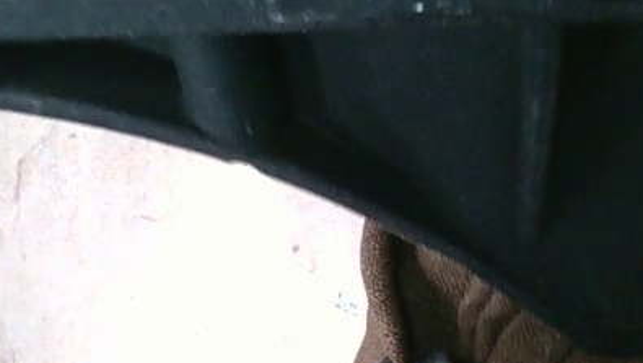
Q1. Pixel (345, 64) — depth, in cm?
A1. 8.9 centimetres

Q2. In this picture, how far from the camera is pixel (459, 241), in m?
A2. 0.104 metres

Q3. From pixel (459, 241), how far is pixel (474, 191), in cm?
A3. 1.0 centimetres

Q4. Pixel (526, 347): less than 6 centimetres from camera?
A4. no

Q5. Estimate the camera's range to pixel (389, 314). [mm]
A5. 160 millimetres

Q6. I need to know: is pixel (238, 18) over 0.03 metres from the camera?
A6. yes

